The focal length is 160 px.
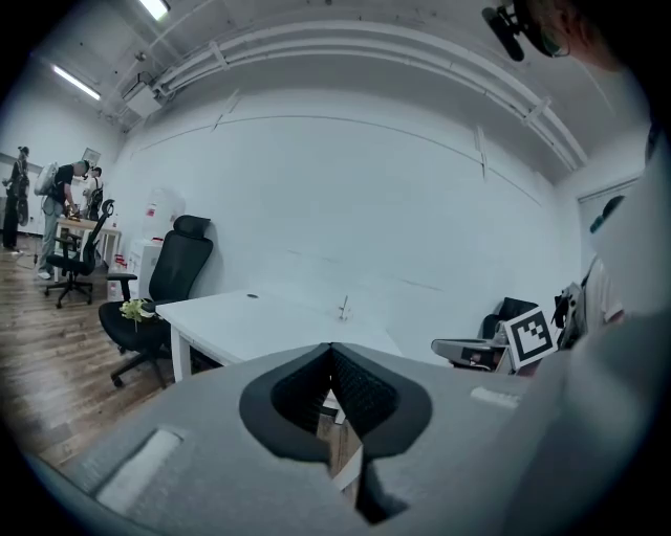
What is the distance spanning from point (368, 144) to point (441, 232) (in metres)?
0.787

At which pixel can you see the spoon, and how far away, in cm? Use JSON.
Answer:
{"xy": [343, 309], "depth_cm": 82.4}

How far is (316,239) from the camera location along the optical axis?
0.957 m

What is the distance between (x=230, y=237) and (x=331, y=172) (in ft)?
2.768

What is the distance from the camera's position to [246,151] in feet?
3.354

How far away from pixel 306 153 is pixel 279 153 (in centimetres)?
21.6

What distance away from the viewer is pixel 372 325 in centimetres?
91.9

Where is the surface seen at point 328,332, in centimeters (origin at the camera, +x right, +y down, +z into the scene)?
(-2.6, 28.7, 65.7)

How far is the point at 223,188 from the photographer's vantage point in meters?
1.028

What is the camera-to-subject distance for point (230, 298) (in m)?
0.697

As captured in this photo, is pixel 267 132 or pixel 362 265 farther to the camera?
pixel 267 132

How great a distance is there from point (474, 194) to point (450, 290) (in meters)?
0.744

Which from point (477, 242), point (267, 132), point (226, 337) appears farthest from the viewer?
point (267, 132)

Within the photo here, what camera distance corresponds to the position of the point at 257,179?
1.004 metres

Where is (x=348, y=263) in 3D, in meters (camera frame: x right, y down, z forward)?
(0.083, -0.020, 0.938)

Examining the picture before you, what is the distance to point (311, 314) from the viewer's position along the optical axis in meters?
0.841

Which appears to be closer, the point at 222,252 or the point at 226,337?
the point at 226,337

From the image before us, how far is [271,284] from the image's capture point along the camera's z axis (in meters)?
0.974
